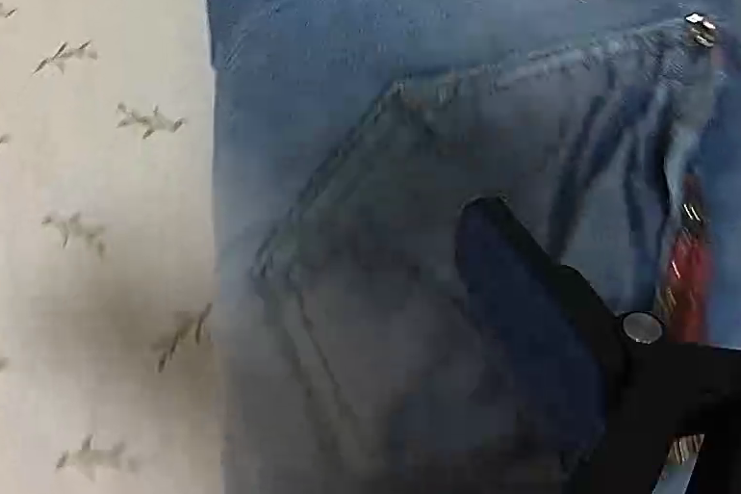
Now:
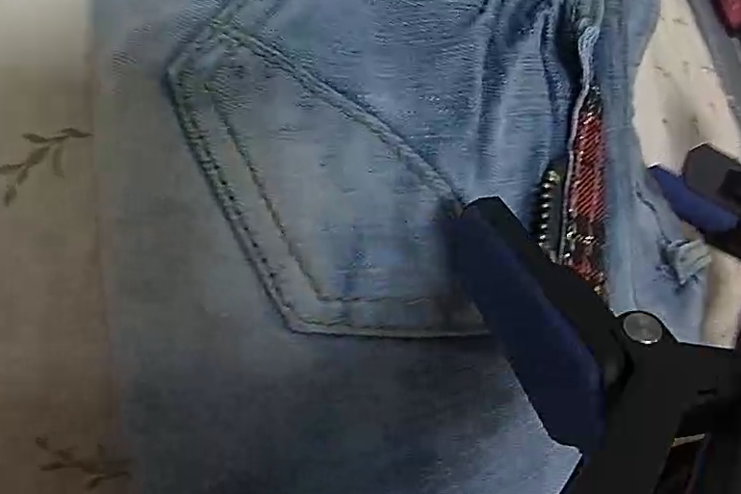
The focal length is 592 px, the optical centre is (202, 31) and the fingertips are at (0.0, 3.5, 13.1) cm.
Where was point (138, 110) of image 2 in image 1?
[237, 302]
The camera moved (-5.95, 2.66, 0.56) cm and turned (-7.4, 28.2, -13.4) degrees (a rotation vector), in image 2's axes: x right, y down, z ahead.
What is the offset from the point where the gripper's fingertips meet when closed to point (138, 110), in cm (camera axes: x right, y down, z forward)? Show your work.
Same point in image 1: (237, 302)
Lens distortion: large, but it has little effect on this depth
With the camera's turn undone = (237, 302) rotated by (7.4, -28.2, 13.4) degrees = (-126, 205)
Shift in x = -126 - 138 = -264 px
Pixels from centre = -126 - 202 = -328 px
Depth = (focal length × move right - pixels from centre × move ahead) / shift = (592 × (-5.95) - (-328) × 0.56) / (-264) = (-3522.4 - (-183.68)) / (-264) = -3338.72 / (-264) = 12.6 cm
Right of the camera = (x - centre x) × depth / focal length = (138 - 202) × 12.6 / 592 = -1.4 cm
Down from the camera = (y - centre y) × depth / focal length = (110 - 31) × 12.6 / 592 = 1.7 cm
From the fingertips = (right, down, depth) - fingertips = (-1.4, 1.7, 12.6) - (0.0, 3.5, 13.1) = (-1.4, -1.8, -0.5) cm
If I closed now, would that point be between the fingertips? maybe
